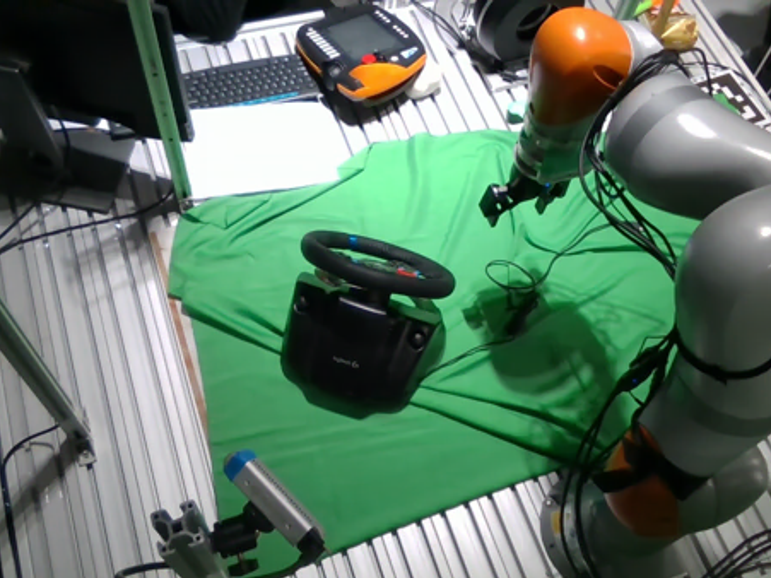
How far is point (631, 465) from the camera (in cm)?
95.3
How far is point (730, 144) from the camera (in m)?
0.81
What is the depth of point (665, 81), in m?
0.87
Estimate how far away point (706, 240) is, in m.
0.73
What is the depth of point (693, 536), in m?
0.96
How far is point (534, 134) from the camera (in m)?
1.10
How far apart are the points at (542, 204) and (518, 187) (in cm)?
12.3
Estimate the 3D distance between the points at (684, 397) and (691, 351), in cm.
8.0
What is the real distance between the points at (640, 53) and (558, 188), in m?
0.34
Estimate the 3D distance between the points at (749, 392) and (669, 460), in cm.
14.6
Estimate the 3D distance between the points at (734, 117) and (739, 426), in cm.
33.5
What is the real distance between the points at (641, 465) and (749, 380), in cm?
19.8
